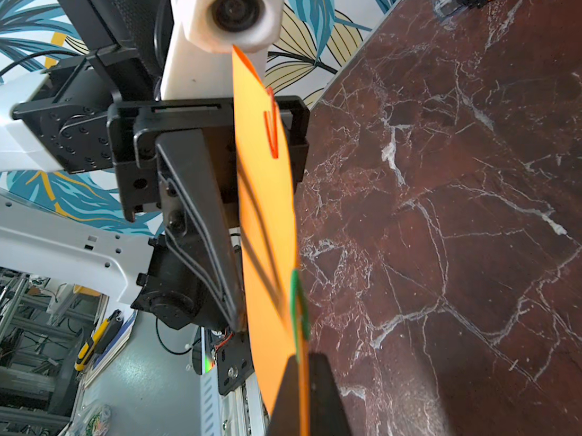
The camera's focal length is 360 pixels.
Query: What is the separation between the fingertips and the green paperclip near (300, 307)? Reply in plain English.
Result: It's 0.02 m.
